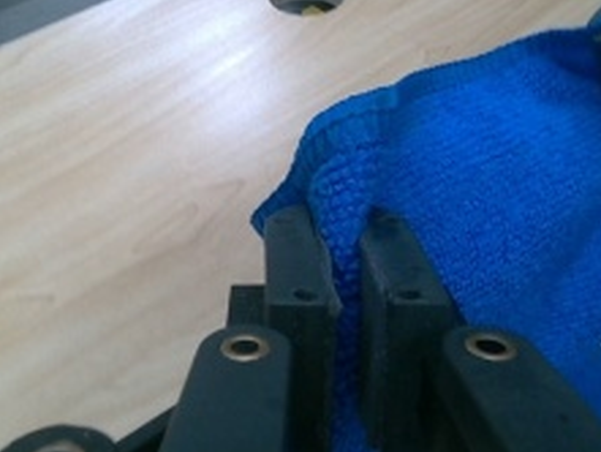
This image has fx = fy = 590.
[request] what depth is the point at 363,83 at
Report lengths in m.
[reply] 0.327 m or so.
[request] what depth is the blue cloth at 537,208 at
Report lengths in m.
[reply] 0.114 m or so.
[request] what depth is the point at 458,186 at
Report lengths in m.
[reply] 0.108 m or so.
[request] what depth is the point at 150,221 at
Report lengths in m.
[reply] 0.264 m or so.
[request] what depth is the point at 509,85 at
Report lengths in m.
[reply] 0.122 m or so.
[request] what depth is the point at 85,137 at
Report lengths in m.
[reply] 0.299 m or so.
